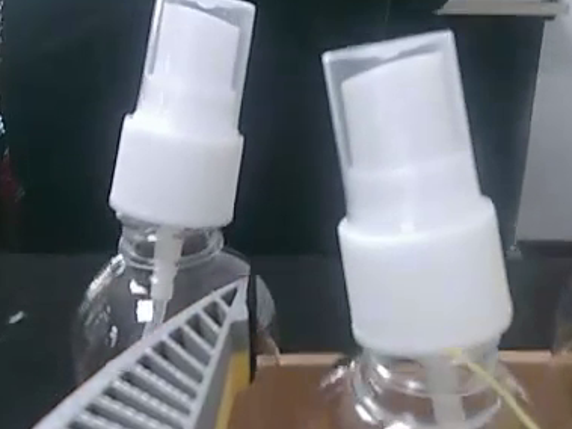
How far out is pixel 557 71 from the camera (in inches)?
57.24

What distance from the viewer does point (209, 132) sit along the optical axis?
132 mm

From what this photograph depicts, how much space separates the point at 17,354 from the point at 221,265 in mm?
184

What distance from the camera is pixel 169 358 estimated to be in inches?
4.20

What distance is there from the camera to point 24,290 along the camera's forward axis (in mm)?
340

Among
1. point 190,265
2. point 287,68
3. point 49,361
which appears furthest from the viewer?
point 287,68

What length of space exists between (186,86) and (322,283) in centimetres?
22.9

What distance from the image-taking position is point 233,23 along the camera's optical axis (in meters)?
0.130

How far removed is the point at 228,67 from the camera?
13.2cm

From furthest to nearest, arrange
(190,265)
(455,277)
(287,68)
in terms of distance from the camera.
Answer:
(287,68), (190,265), (455,277)

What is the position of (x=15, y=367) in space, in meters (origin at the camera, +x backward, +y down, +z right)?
(-0.289, 0.061, -0.108)

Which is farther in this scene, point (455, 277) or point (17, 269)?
point (17, 269)

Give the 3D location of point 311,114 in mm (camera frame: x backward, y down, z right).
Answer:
(-503, -74, 19)

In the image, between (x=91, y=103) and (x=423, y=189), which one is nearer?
(x=423, y=189)

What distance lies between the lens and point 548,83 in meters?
1.475

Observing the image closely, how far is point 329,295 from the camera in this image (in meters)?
0.339

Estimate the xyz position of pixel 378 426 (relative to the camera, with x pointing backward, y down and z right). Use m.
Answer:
(-0.112, 0.034, 0.015)

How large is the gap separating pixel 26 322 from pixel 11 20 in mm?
248

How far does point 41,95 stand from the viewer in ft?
1.657

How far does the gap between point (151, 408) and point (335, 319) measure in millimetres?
229

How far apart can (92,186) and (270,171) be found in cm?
14.0

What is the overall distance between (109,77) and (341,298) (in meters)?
0.259

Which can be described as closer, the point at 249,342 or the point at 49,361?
the point at 249,342
